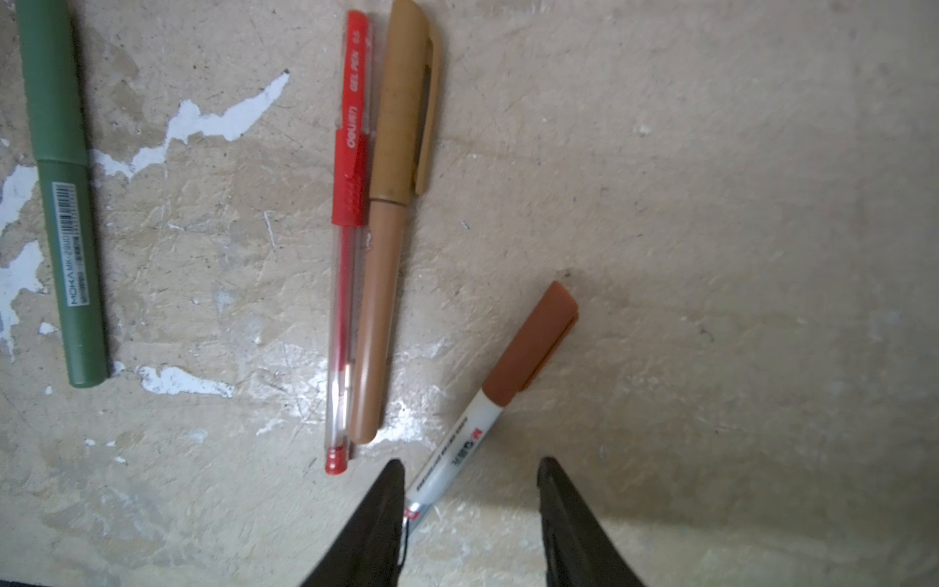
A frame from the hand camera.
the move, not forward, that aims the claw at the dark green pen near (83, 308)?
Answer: 14 centimetres left, 3 centimetres up
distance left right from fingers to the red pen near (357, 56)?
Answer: 3 centimetres left
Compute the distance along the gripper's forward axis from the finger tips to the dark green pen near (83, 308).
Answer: 5 centimetres
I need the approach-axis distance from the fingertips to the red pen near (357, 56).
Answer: 6 centimetres
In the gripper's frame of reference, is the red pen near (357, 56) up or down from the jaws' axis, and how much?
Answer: 10 centimetres up
